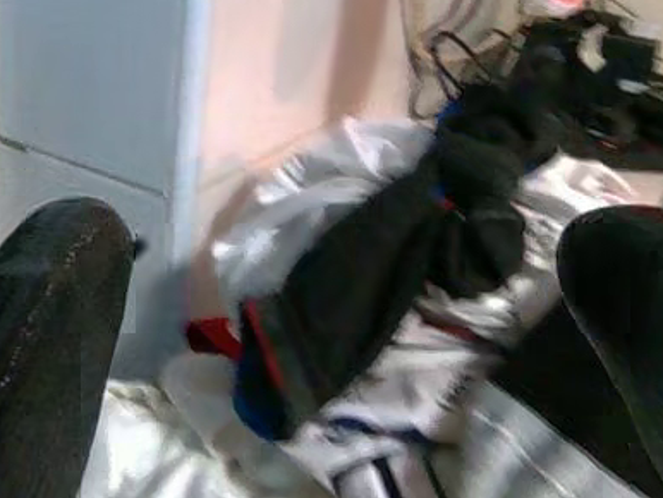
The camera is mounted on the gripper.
Could you work out the distance between the clothes @ 421,229 and the surface at 105,363 (cm)? Round it.
19 cm or so.

What distance separates the surface at 50,416 from the surface at 253,112 (cm)? Round it.
About 35 cm.

What is the depth value of the surface at 162,60 (cm)? Round it.
Approximately 34 cm.

Which is closer: the surface at 143,220, the clothes @ 421,229?
That would be the clothes @ 421,229.

